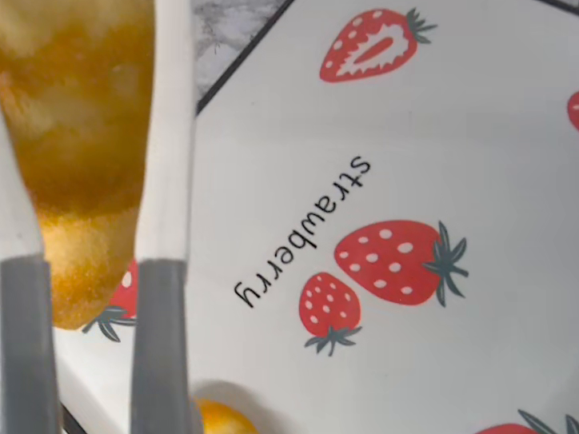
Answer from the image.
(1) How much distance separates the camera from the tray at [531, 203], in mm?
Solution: 341 mm
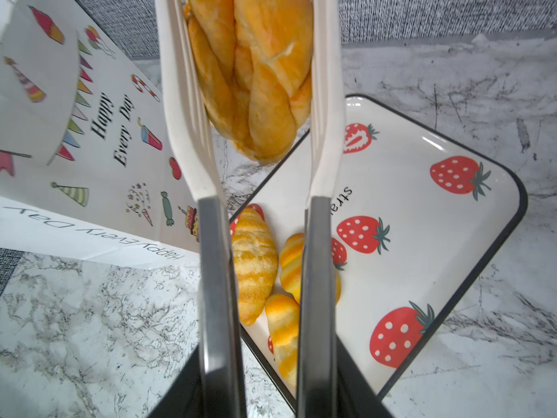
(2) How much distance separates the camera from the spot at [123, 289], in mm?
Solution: 386 mm
